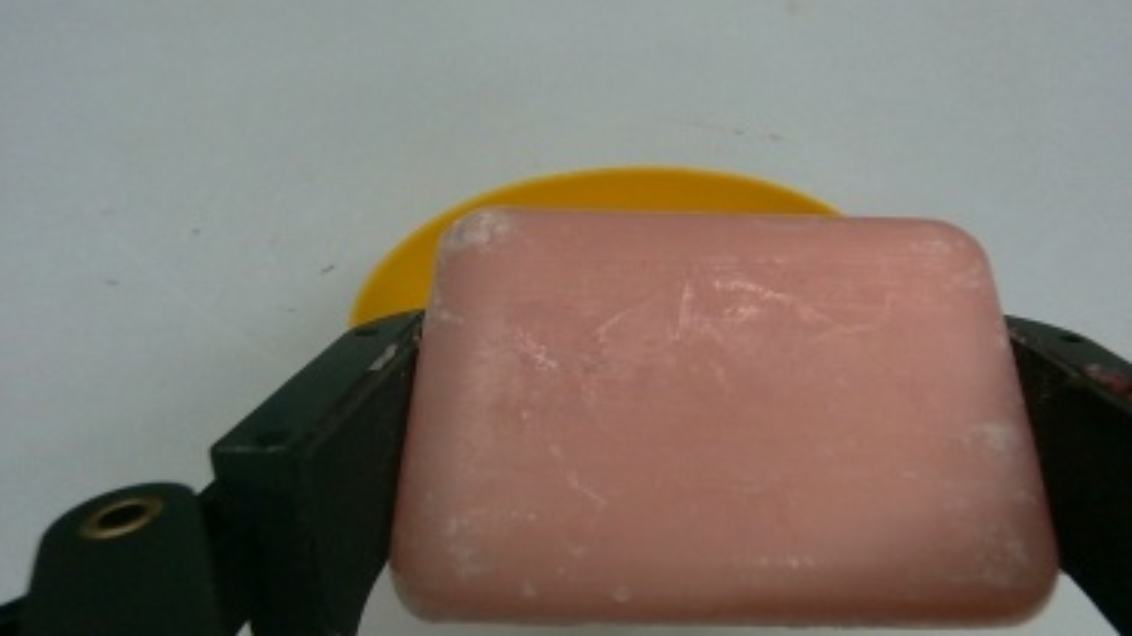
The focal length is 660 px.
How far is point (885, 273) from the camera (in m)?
0.083
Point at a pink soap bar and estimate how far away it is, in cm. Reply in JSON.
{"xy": [717, 444], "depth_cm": 7.4}
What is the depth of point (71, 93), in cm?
22.4
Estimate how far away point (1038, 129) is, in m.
0.260
